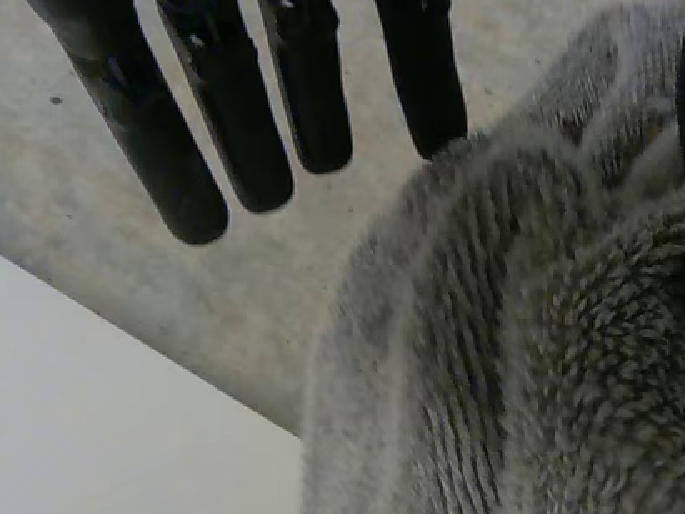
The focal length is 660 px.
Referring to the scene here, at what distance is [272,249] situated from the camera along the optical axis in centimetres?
50.7

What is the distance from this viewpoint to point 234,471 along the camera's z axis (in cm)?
47.2

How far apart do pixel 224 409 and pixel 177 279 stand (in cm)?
10.5

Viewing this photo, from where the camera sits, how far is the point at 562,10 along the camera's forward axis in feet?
1.561

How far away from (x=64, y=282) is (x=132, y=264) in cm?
5.6

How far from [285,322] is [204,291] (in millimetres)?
67

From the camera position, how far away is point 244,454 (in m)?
0.479

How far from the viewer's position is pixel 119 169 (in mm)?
512

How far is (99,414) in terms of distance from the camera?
1.579 feet

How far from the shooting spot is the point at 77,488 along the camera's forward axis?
18.41 inches

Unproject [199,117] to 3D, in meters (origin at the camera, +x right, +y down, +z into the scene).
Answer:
(-0.105, -0.103, 0.505)

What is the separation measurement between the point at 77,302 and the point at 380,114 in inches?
10.72

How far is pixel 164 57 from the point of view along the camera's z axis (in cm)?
50.2

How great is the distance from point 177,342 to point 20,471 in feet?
0.448

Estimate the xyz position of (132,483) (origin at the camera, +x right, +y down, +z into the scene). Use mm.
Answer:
(-148, 161, 470)

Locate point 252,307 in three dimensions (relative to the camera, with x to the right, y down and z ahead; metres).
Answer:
(-0.068, 0.040, 0.512)

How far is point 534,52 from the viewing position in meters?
0.479

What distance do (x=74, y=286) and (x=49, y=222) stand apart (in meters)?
0.051
